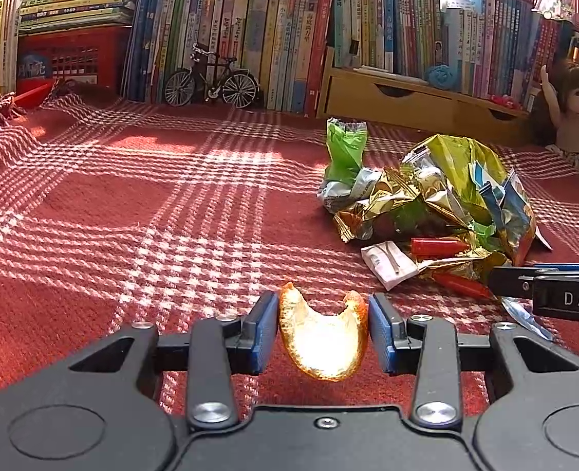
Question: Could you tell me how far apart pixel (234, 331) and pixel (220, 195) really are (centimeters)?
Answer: 24.4 cm.

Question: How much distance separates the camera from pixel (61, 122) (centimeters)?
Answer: 45.1 cm.

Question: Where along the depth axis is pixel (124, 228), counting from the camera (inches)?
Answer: 10.8 in.

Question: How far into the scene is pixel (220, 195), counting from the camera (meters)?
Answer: 0.341 m.

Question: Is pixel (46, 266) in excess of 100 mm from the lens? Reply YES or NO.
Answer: YES.

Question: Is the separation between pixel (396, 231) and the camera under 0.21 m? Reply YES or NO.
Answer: NO.

